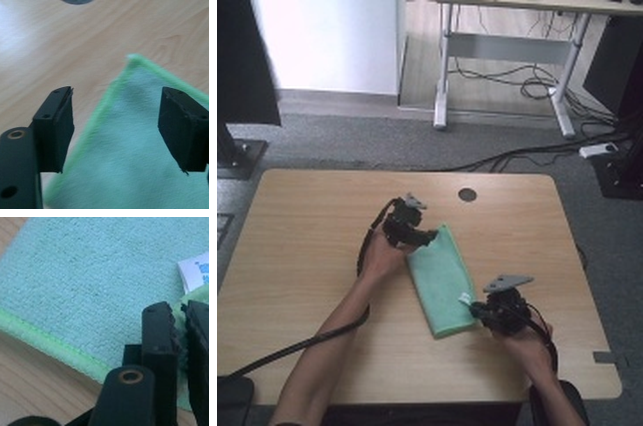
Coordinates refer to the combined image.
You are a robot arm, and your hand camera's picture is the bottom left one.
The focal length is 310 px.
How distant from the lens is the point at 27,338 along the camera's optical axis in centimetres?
13.2

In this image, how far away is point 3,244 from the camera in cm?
17.2

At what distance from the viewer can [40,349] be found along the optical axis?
131 mm

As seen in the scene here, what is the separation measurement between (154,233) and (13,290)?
7.2 cm

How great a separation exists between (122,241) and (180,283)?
0.126ft

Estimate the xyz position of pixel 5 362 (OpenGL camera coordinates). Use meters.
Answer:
(-0.044, -0.018, -0.146)

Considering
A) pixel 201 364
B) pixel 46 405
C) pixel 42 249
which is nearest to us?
pixel 201 364

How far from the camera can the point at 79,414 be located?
12.8 centimetres

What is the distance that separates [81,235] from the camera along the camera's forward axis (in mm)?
156

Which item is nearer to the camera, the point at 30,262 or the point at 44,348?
the point at 44,348

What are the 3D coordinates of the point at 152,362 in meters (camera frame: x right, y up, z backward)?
(0.012, -0.010, -0.075)

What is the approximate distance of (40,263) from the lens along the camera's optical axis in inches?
5.94

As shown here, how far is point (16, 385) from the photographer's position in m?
0.141

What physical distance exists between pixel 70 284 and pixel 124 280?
2.4 cm

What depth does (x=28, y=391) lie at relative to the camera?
13.9cm

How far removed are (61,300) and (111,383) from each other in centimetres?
7.4

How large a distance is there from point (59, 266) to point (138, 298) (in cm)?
4.3

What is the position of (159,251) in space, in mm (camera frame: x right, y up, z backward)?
(26, 34, -143)

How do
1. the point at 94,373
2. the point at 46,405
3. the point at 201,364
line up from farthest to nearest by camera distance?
the point at 46,405
the point at 94,373
the point at 201,364

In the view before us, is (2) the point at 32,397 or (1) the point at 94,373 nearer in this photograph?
(1) the point at 94,373

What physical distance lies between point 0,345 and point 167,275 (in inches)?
3.24

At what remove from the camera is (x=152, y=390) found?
2.62 inches

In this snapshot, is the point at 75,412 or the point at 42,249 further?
the point at 42,249
